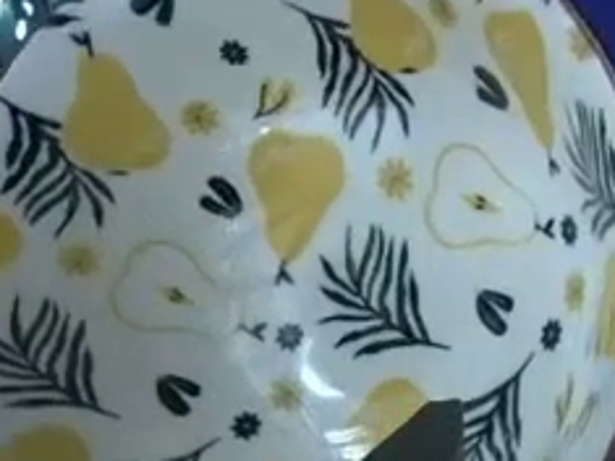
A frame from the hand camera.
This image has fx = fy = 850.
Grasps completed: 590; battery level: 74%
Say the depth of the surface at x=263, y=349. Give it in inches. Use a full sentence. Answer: The distance between the camera and the surface at x=263, y=349 comes out to 7.0 inches.
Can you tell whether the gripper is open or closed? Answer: No, only a dark shape shows at the bottom edge, so I can't tell whether the gripper is open or closed.
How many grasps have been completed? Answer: 590 grasps have been completed.
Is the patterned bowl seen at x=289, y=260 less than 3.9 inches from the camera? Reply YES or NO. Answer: NO
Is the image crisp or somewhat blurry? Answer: The image is somewhat blurry and soft.
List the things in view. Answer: White pear-patterned dish, dark object at the bottom edge, blue area in the top right corner
